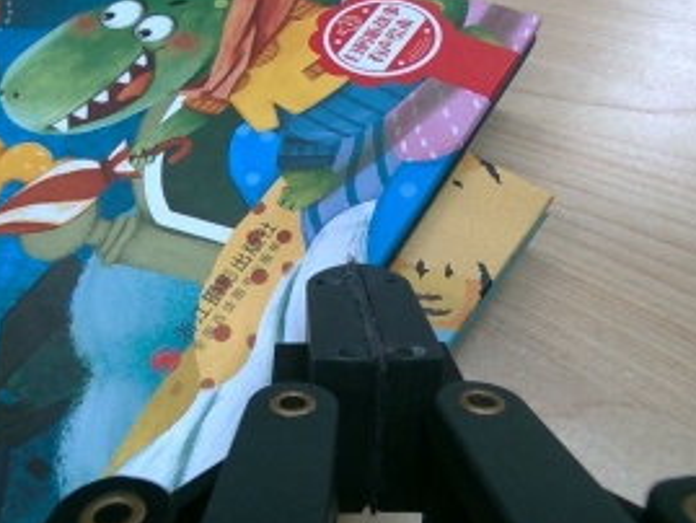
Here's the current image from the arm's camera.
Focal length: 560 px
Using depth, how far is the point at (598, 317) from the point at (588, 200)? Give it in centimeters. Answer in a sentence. As the crow flies, the point at (598, 317) to the point at (588, 200) is 3.5 centimetres.
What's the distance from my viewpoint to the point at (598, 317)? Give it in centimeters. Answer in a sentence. The camera sees the point at (598, 317) at a depth of 13.8 centimetres.
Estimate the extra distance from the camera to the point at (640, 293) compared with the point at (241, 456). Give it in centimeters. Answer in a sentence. The offset in depth of the point at (640, 293) relative to the point at (241, 456) is 8.2 centimetres.
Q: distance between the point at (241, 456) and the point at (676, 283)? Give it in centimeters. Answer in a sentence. The distance separating the point at (241, 456) and the point at (676, 283) is roughly 12.4 centimetres.
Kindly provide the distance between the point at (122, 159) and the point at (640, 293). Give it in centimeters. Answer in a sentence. distance from the point at (122, 159) to the point at (640, 293) is roughly 12.6 centimetres
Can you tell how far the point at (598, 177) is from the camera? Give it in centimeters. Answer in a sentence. In this image, the depth of the point at (598, 177) is roughly 15.9 centimetres.
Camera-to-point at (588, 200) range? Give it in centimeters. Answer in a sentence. Seen from the camera, the point at (588, 200) lies at a depth of 15.5 centimetres.
